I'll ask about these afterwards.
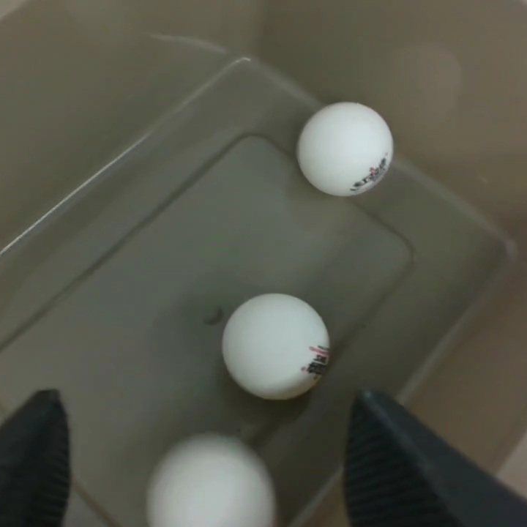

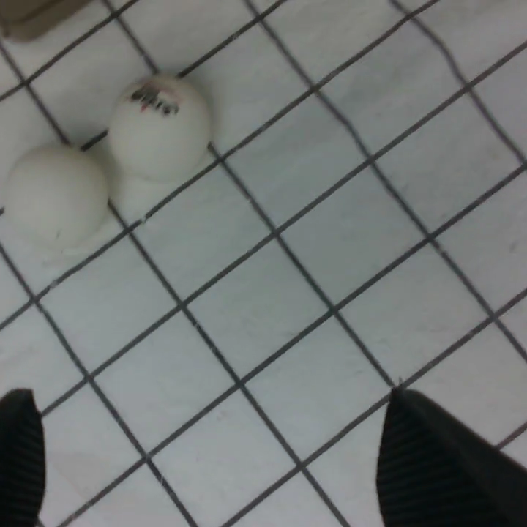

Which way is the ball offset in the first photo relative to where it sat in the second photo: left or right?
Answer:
right
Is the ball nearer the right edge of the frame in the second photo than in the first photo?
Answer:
no
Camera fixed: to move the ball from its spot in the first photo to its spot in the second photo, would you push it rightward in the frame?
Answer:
no
